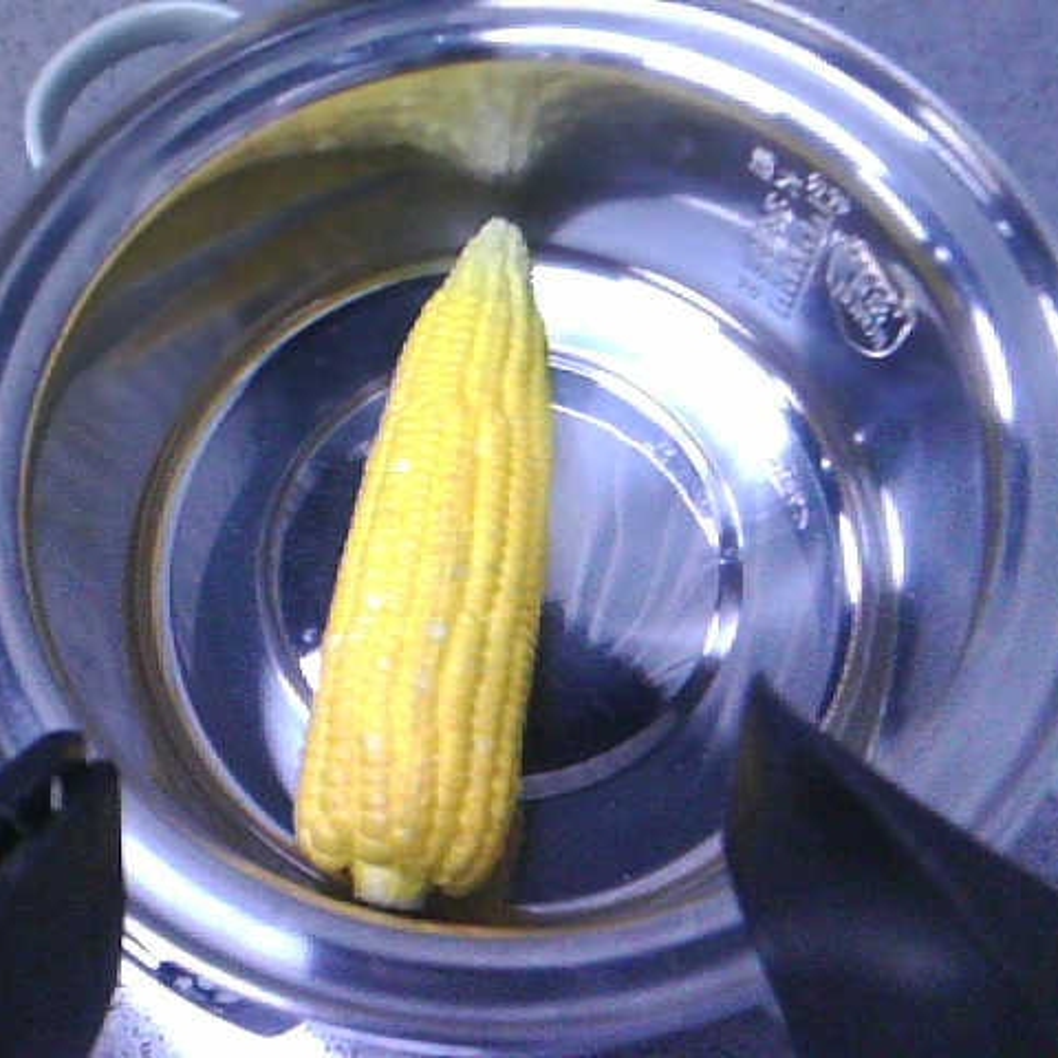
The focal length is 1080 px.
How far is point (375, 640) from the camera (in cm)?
24.2
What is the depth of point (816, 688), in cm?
27.0
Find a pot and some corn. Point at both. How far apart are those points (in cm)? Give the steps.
Pot: pixel (832, 463), depth ≈ 27.8 cm
Corn: pixel (411, 772), depth ≈ 22.5 cm
Gap in the image plane ≈ 12.7 cm
Depth gap = 27.8 - 22.5 = 5.3 cm
Distance = √(gap in the image plane² + depth gap²) = √(12.7² + 5.3²) = 13.8 cm
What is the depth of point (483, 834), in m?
0.23
